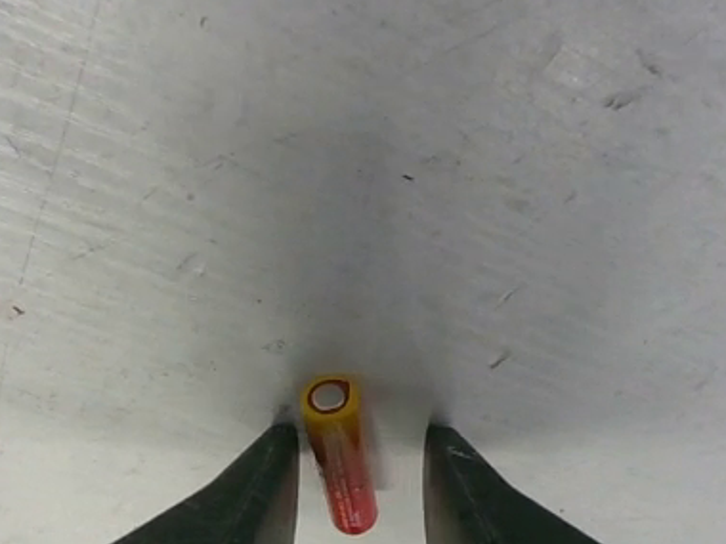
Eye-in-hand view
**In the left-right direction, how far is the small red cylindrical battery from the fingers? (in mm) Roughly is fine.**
Left: 4mm.

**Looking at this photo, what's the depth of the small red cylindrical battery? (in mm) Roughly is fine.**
~135mm.

